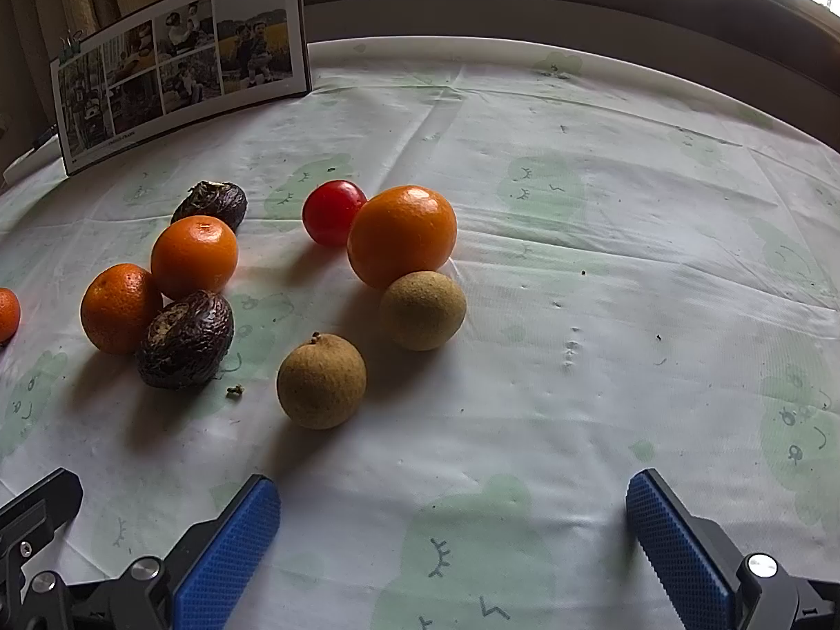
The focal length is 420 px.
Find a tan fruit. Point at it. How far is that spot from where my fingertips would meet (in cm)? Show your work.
Where the fingertips would meet: at (457, 472), depth ≈ 12.9 cm
Tan fruit: at (321, 381), depth ≈ 11.1 cm
Ahead = object depth - fingertip depth = 11.1 - 12.9 = -1.8 cm
Right of the fingertips ≈ -3.7 cm
Down from the fingertips ≈ -2.9 cm
Straight-line distance = √(ahead² + right² + down²) = √((-1.8)² + (-3.7)² + (-2.9)²) = 5.0 cm
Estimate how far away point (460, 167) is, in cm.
21.4
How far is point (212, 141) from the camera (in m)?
0.26
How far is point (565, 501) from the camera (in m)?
0.11
